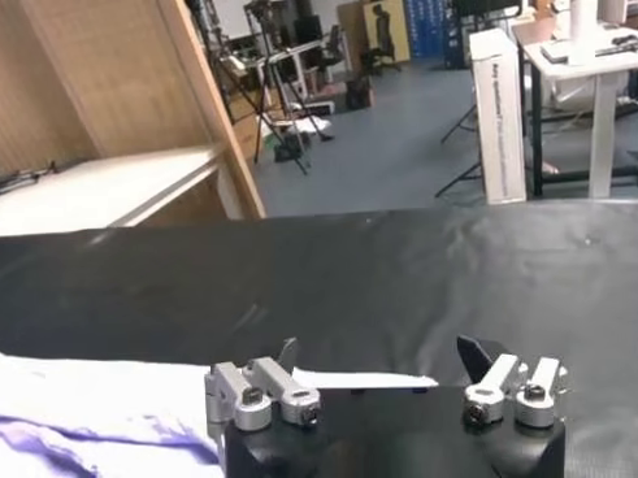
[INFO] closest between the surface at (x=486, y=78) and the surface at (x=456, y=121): the surface at (x=486, y=78)
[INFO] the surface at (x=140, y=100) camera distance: 1.70 m
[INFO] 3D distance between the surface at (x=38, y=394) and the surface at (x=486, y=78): 1.15 m
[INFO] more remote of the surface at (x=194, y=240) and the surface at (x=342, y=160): the surface at (x=342, y=160)
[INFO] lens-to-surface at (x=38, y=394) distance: 0.41 m
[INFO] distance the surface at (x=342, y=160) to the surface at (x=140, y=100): 2.06 m
